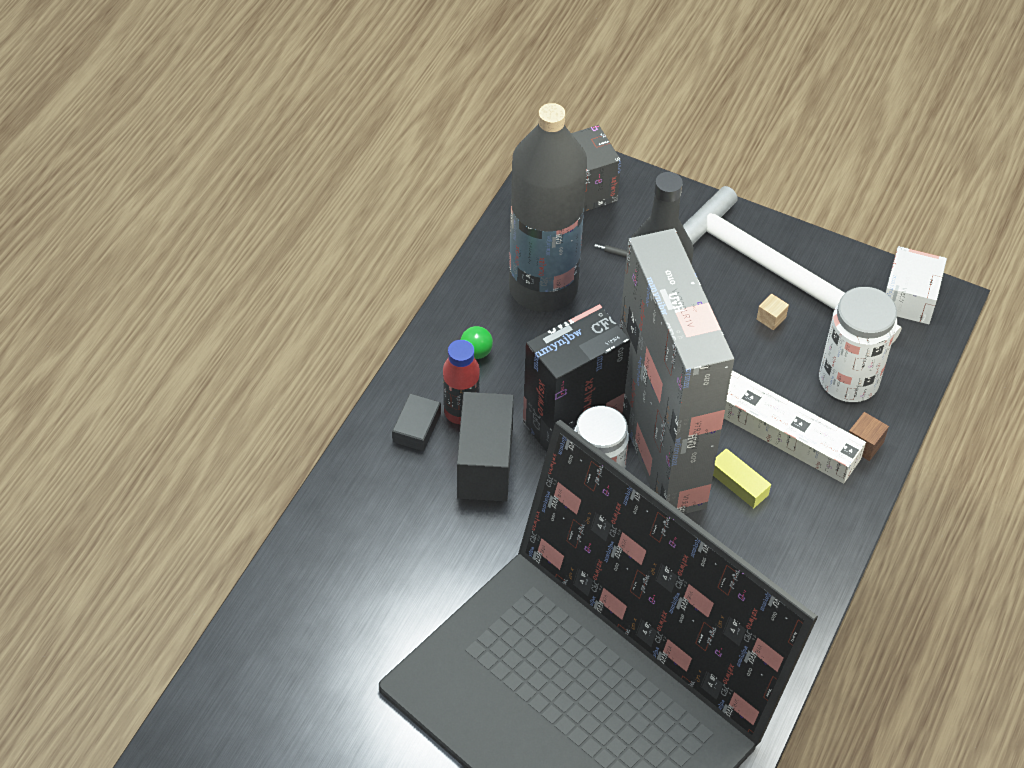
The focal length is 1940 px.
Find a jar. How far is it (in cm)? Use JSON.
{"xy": [858, 344], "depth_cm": 226.9}
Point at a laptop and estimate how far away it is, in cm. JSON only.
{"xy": [606, 637], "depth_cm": 215.6}
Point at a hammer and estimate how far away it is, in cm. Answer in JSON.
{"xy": [758, 249], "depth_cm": 247.5}
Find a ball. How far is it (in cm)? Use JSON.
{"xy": [479, 341], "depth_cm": 236.5}
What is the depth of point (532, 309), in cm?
244.0
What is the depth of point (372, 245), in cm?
339.6
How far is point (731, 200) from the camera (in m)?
2.53
